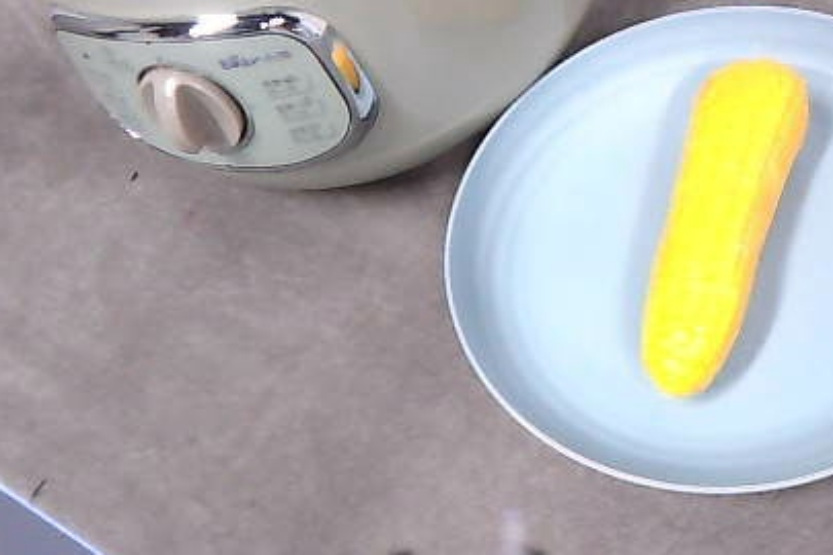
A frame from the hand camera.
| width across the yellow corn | 0.035 m |
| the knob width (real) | 0.038 m |
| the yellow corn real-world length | 0.130 m |
